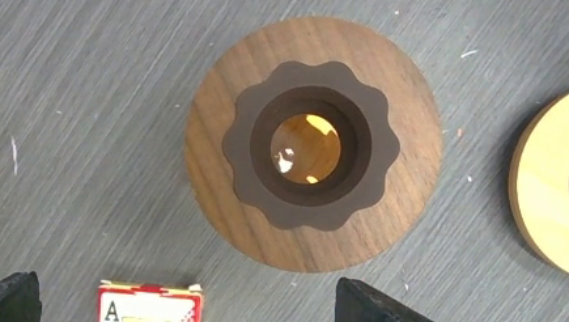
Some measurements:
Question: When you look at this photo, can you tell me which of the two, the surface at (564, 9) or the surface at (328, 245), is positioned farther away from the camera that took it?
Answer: The surface at (564, 9)

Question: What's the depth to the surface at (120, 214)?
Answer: 361 mm

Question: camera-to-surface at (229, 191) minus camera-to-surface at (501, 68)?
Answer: -154 mm

